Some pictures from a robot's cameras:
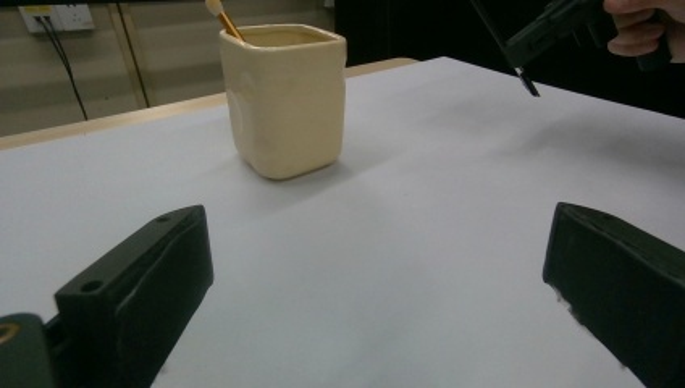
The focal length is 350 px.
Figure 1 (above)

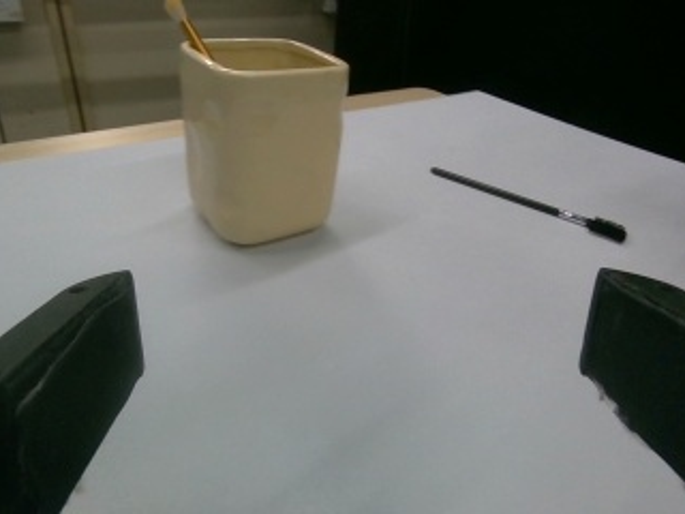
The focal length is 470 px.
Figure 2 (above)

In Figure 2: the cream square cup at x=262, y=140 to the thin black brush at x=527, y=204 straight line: 244 millimeters
